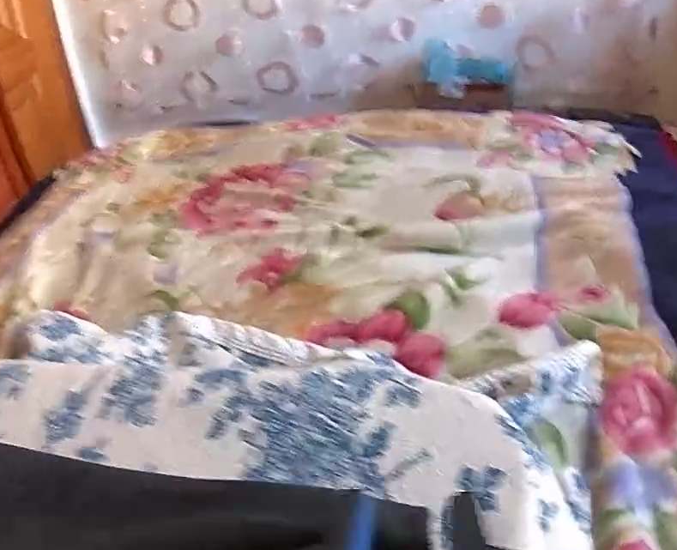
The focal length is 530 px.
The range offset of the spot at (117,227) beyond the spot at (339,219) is 14cm.
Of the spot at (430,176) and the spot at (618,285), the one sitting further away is the spot at (430,176).
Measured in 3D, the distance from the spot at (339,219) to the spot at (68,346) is 42cm.
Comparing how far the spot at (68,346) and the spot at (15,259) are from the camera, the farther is the spot at (15,259).
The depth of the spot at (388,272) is 65cm.
